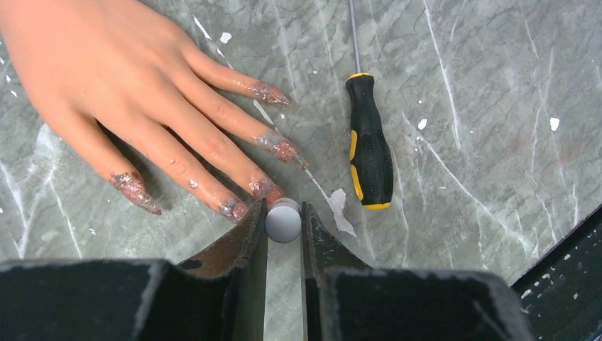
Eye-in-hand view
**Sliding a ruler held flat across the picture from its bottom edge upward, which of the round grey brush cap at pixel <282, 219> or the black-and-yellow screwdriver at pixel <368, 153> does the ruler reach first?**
The round grey brush cap

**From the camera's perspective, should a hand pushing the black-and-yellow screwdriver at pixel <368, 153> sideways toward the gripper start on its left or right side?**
Right

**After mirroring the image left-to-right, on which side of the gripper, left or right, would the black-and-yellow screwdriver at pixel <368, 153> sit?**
Left

